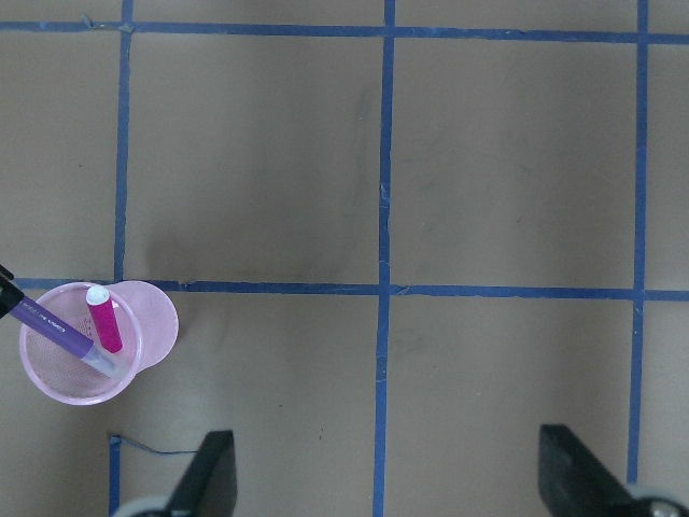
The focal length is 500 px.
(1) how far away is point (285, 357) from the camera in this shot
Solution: Approximately 464 mm.
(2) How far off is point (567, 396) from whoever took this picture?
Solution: Approximately 467 mm.
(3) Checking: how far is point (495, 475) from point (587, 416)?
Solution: Approximately 103 mm.
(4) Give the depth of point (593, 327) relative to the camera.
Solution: Approximately 466 mm.
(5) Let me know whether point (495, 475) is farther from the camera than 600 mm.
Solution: No.
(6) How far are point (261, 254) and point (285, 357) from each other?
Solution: Approximately 98 mm.
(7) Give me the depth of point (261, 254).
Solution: Approximately 463 mm.
